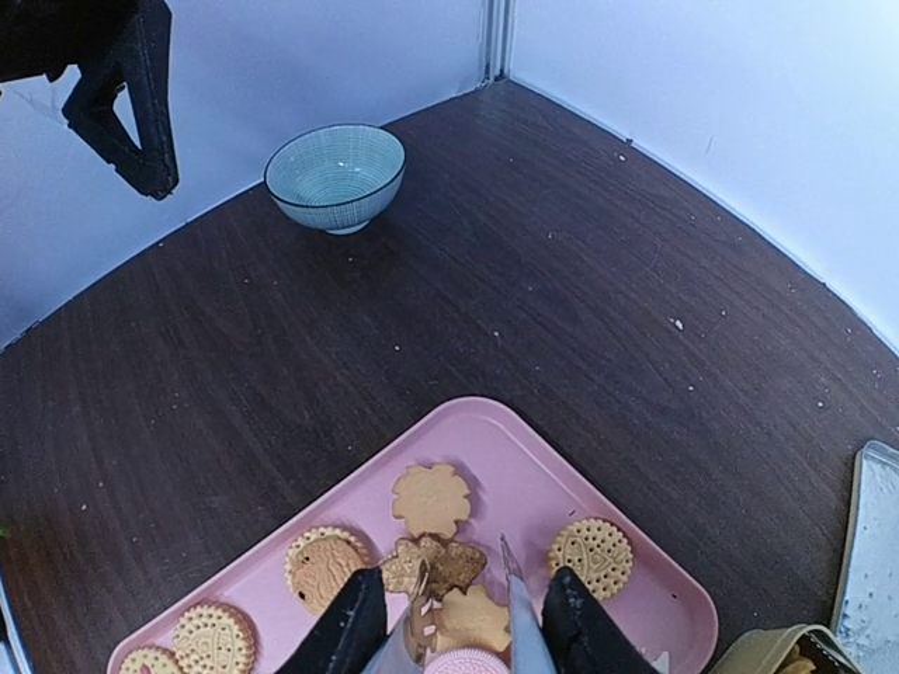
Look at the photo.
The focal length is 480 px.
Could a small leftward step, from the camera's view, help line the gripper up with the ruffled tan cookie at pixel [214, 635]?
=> Yes.
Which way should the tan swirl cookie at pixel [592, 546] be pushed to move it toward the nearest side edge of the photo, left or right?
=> Right.
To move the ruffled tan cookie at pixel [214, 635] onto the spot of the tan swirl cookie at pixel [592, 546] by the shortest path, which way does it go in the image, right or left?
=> Right.
